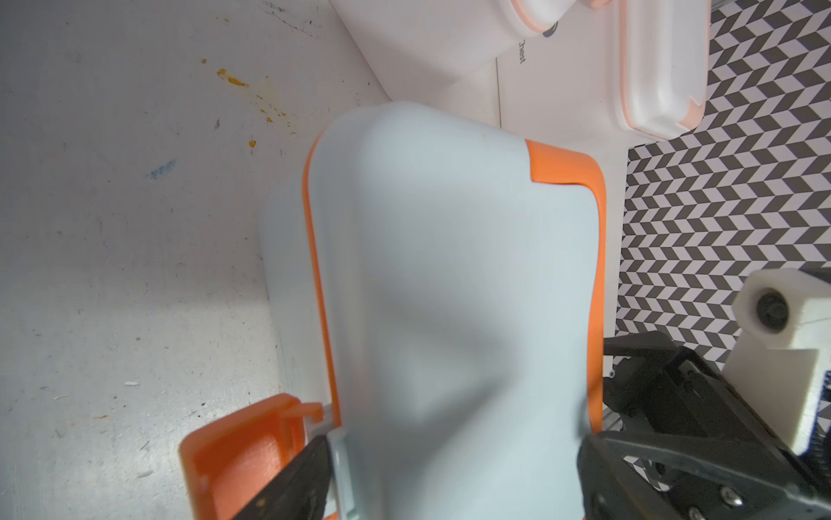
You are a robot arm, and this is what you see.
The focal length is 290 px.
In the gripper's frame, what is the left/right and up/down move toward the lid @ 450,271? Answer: 0.4 centimetres to the right, then 4.7 centimetres up
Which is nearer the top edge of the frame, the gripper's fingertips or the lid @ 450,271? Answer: the lid @ 450,271
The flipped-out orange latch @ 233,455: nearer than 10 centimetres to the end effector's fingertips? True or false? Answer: true
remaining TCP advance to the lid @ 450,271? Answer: 2.2 centimetres
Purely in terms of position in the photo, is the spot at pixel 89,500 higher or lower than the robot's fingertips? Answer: lower
